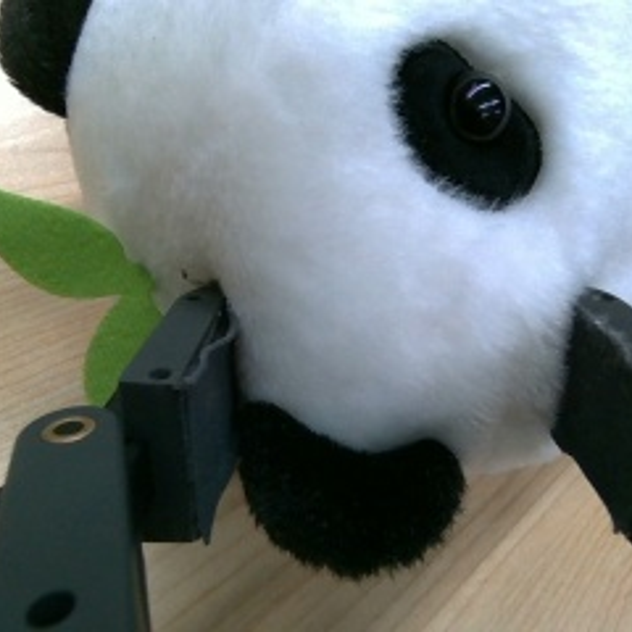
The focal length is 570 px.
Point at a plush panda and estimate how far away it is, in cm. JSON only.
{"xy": [409, 164], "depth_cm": 7.4}
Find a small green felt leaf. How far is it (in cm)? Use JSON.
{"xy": [127, 325], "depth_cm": 11.4}
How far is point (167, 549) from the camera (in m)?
0.124
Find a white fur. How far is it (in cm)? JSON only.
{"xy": [401, 293], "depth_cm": 7.6}
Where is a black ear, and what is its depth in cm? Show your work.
Position in the image: (356, 509)
Edges: (242, 476), (450, 522)
Apparent span = sqrt((450 - 242)**2 + (522 - 476)**2) = 213 px
Real span ~ 3.1 cm
Distance = focal length * real span / apparent span = 570 * 3.1 / 213 = 8.3 cm
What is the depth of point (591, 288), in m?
0.084
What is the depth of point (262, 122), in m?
0.076
